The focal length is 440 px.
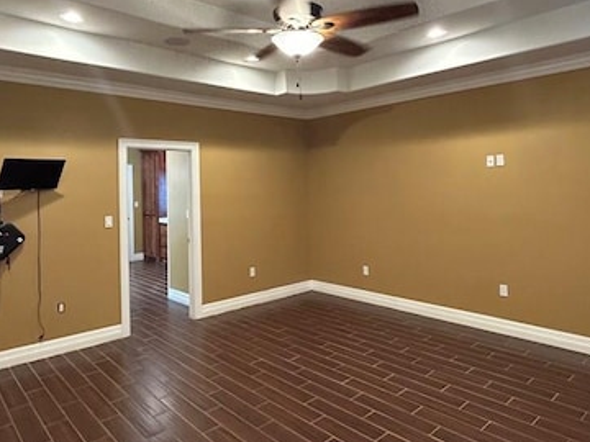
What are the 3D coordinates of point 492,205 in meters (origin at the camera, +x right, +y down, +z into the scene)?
(2.14, -0.21, 5.03)

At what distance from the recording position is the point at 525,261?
15.9 ft

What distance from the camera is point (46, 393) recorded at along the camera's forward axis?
355 cm

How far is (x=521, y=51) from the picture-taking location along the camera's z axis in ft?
13.4

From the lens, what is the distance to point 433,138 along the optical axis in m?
5.43

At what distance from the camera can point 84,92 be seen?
14.4 ft

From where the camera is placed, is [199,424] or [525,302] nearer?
[199,424]

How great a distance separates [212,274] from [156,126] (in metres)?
2.00

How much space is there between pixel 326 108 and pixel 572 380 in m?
4.29

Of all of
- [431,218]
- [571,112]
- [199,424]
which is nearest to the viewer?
[199,424]

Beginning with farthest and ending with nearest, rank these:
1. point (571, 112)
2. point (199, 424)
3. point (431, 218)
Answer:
point (431, 218) > point (571, 112) > point (199, 424)

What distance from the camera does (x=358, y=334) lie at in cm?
499

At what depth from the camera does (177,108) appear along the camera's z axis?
17.0 feet

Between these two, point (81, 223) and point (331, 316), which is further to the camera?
point (331, 316)

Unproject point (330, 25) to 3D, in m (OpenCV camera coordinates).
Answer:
(0.22, -1.32, 2.82)

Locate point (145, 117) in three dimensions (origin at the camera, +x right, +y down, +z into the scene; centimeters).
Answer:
(-177, -124, 490)

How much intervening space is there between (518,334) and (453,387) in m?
1.57

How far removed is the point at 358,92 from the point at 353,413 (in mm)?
3791

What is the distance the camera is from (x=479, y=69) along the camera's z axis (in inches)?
183

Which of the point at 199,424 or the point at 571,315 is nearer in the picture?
the point at 199,424

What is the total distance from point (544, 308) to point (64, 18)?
5281 millimetres

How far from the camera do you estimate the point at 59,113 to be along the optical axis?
423cm

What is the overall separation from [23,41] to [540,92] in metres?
4.94
